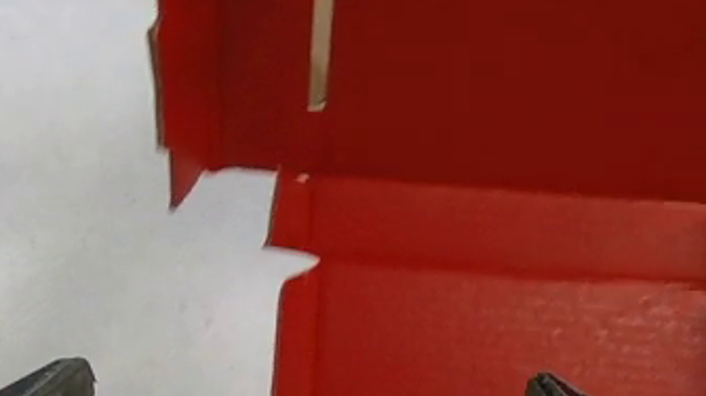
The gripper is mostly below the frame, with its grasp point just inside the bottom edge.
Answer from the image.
### What's the horizontal offset of the paper box located at (576, 22) from the tool tip in this view? In inches, please.
Right 2.5 inches

### What is the forward (approach-axis) distance from the jaw tips to the paper box located at (576, 22)? In inches, please.
3.8 inches

